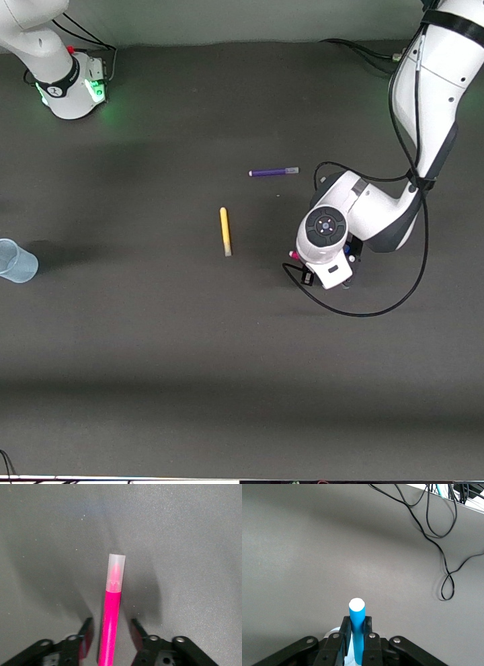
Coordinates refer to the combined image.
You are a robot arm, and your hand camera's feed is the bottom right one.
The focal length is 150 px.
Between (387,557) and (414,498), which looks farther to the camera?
(414,498)

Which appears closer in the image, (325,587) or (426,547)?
(325,587)

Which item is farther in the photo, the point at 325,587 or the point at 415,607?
the point at 415,607

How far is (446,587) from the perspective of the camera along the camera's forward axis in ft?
1.29

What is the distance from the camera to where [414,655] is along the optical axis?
0.09 m

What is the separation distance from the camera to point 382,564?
1.237 feet

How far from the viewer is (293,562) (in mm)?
342

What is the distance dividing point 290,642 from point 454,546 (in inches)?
19.41

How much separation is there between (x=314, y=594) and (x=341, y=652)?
0.24 metres

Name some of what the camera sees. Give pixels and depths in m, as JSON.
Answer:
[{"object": "blue marker", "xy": [356, 629], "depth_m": 0.150}]

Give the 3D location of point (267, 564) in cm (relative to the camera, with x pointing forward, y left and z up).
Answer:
(33.1, 22.1, 2.4)

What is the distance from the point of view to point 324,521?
37.4 centimetres

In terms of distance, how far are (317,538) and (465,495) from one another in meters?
0.49

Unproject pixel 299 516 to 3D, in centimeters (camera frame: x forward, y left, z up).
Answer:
(36.5, 16.4, 14.7)

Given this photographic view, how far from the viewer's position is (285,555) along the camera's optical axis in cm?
34.2

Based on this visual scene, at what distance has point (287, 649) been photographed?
10.2 centimetres

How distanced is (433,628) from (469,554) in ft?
0.81

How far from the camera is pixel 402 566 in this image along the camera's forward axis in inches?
15.15
